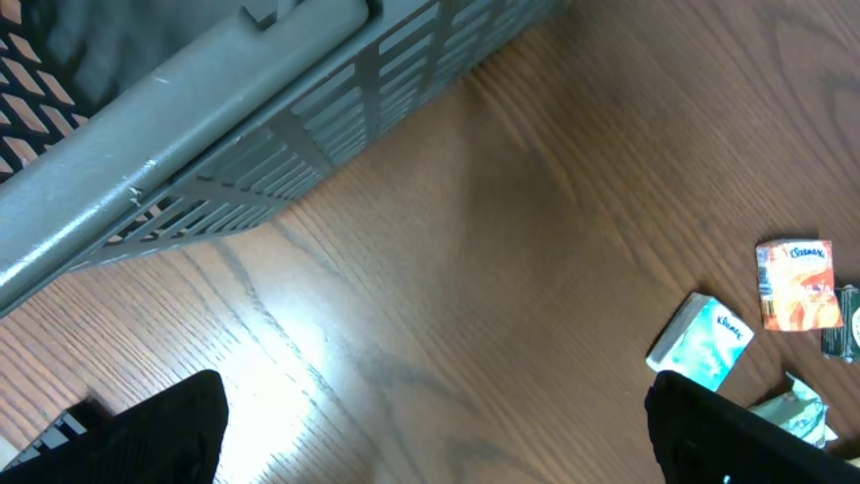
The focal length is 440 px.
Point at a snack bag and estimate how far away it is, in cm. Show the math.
Position in the image: (796, 261)
Edges: (794, 240), (803, 330)
Apparent span = sqrt((803 - 794)^2 + (330 - 240)^2) = 90 px
Real span ≈ 7.4 cm
Depth = focal length * real span / apparent span = 440 * 7.4 / 90 = 36.2 cm
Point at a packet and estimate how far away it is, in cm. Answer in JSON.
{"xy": [796, 410], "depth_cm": 35.6}
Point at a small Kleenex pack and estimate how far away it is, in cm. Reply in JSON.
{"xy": [706, 338], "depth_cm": 34.7}
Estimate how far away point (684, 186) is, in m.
0.378
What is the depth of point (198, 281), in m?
0.343
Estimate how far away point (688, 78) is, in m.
0.380
